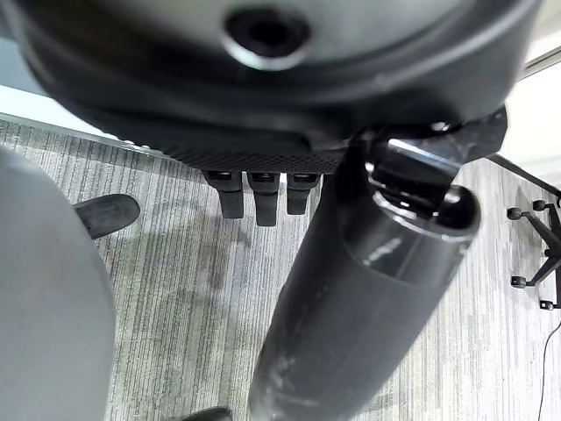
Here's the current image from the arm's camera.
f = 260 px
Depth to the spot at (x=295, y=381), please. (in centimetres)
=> 11 cm
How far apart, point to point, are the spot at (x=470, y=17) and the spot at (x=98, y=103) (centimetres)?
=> 10 cm
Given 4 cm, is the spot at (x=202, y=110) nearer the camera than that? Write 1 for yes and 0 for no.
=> 0
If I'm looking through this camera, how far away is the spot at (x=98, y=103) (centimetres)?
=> 8 cm
